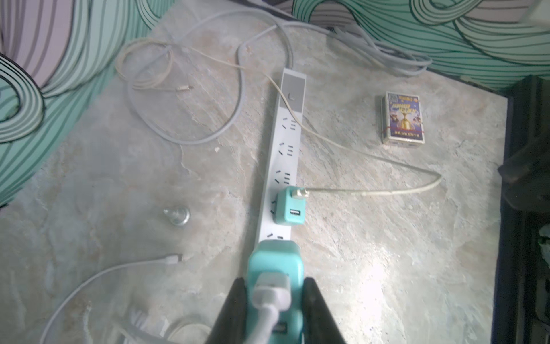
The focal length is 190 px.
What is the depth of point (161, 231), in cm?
28.8
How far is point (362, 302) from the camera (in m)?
0.266
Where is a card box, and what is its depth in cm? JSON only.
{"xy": [403, 119], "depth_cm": 32.9}
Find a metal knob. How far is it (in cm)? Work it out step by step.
Pixel: (178, 214)
Endpoints: (168, 218), (190, 214)
Span in the image = √((190 - 168)² + (218 - 214)²) = 22 px
Actual span ≈ 3.3 cm
Depth = focal length × actual span / span in the image = 190 × 3.3 / 22 = 28.5 cm
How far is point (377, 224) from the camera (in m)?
0.297
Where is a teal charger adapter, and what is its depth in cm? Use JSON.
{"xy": [275, 261], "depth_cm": 7.9}
